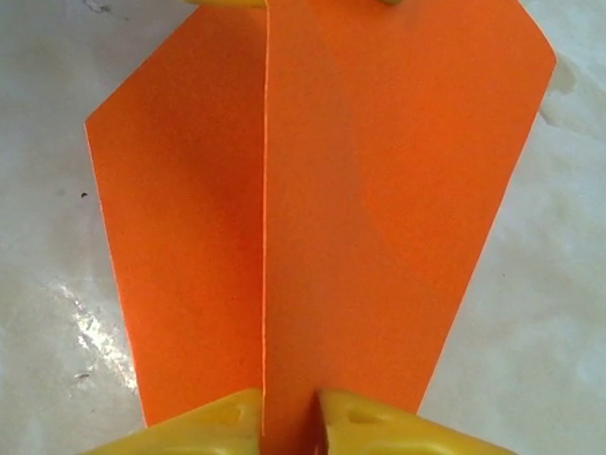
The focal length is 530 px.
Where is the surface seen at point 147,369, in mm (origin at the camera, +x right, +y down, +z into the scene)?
(-31, 29, 107)

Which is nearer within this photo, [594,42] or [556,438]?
[556,438]

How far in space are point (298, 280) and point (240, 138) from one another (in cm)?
5.2

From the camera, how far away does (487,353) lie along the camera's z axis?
0.13 meters

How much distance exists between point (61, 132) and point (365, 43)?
7.4 centimetres

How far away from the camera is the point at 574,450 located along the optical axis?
12.4 cm

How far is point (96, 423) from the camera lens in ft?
0.33

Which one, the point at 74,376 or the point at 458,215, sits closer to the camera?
the point at 74,376

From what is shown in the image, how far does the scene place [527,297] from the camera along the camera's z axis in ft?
0.45

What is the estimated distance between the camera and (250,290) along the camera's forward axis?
0.12 m

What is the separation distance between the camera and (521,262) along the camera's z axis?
0.14m

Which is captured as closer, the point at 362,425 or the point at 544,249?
the point at 362,425

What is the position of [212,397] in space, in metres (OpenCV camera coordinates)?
(-0.018, 0.034, 0.107)

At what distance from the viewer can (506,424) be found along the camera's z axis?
122 millimetres

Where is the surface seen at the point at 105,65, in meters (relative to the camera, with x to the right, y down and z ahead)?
(-0.049, -0.041, 0.131)

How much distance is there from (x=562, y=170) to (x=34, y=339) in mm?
144

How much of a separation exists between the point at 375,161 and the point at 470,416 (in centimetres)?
6.2

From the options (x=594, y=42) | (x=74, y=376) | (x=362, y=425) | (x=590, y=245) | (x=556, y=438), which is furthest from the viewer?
(x=594, y=42)

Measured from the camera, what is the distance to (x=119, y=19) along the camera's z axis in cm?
13.7

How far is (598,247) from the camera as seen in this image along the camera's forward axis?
14.8 cm

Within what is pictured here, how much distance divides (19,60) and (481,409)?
0.14 meters

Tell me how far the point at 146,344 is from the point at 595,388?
107mm

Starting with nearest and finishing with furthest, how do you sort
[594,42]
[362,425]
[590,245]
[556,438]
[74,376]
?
[362,425] < [74,376] < [556,438] < [590,245] < [594,42]
